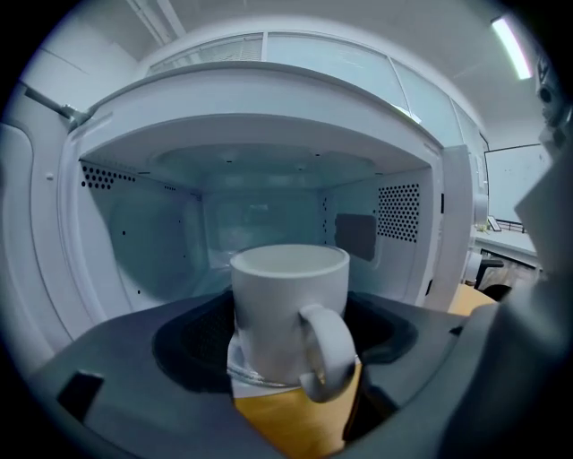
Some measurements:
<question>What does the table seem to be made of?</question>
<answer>The table looks like it is made of light brown wood or a wood-look material.</answer>
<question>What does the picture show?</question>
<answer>It shows a white mug held by a dark gripper in front of an open microwave.</answer>
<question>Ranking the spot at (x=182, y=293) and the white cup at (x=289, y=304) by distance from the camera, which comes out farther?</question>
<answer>The spot at (x=182, y=293).</answer>
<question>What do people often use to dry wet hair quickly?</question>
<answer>A hair dryer</answer>
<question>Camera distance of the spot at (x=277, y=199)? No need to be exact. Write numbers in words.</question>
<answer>Thirteen inches.</answer>
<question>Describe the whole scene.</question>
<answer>A gripper holds a white mug in front of an open, empty microwave. The wide-angle view shows a bright room with glass panels above, a ceiling light and a whiteboard at the right. Part of a yellowish-brown table is visible below.</answer>
